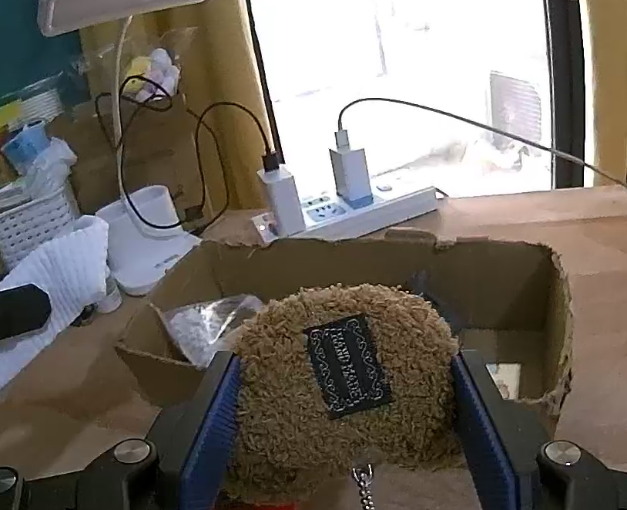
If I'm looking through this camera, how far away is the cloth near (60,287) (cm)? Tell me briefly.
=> Somewhere near 18.1 cm.
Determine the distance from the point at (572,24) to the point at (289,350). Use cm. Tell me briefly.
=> Somewhere around 126.4 cm.
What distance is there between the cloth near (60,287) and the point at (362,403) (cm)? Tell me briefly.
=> Roughly 14.1 cm in a straight line.
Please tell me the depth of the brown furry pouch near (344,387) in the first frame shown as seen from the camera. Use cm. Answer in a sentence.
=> The brown furry pouch near (344,387) in the first frame shown sits about 10.9 cm away.
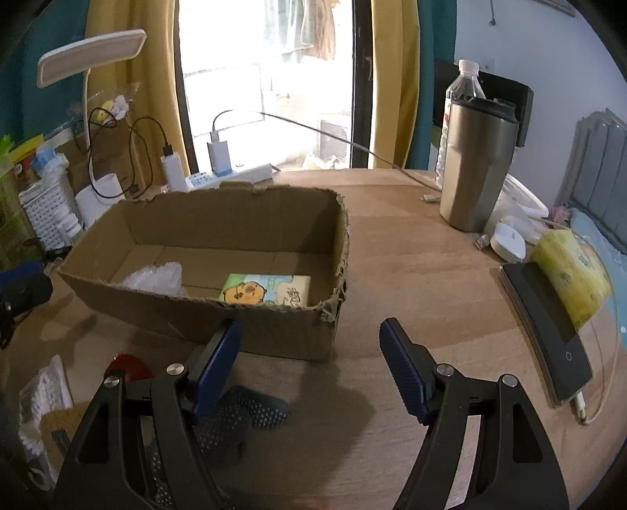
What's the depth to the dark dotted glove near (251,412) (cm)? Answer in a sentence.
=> It's roughly 11.1 cm from the lens.
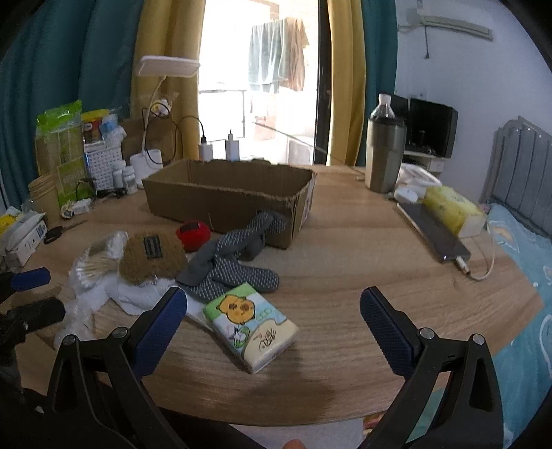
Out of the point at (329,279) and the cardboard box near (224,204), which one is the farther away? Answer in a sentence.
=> I think the cardboard box near (224,204).
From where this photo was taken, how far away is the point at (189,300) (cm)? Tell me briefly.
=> Estimated at 17.1 cm.
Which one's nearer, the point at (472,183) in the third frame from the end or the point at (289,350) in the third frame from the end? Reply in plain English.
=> The point at (289,350) in the third frame from the end.
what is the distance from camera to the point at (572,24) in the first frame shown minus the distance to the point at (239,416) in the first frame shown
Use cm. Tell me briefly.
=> by 88.4 cm
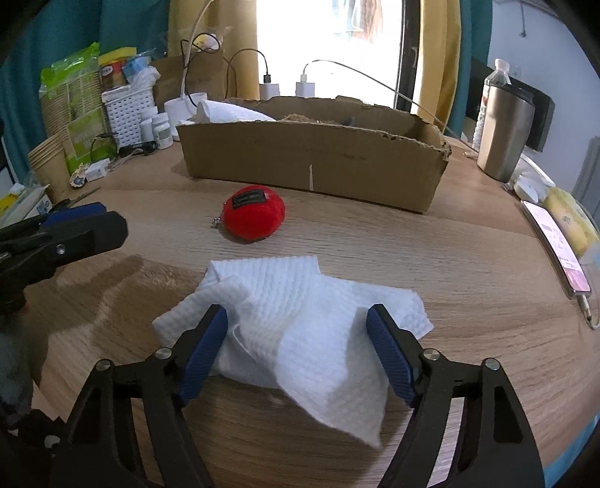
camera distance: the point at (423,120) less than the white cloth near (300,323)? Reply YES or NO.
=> NO
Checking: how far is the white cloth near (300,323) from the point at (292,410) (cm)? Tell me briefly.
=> Looks like 4.4 cm.
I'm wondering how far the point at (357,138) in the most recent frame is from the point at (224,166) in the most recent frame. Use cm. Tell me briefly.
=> Roughly 13.5 cm in a straight line.
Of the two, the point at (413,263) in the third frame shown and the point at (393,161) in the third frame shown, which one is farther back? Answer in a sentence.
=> My answer is the point at (393,161) in the third frame shown.
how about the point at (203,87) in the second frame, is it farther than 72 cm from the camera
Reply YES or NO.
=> YES
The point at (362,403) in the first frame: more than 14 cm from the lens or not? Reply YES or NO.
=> NO
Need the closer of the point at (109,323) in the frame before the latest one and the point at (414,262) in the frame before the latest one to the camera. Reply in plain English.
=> The point at (109,323) in the frame before the latest one, by the look of it.
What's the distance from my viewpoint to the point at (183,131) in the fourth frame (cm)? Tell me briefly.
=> Estimated at 19.3 cm.
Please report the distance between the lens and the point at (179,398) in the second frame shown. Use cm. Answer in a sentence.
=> It's about 6.0 cm away.
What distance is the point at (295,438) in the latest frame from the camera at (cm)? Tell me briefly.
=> 7.8 cm, roughly.
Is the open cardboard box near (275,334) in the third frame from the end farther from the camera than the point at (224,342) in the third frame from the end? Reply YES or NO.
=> YES
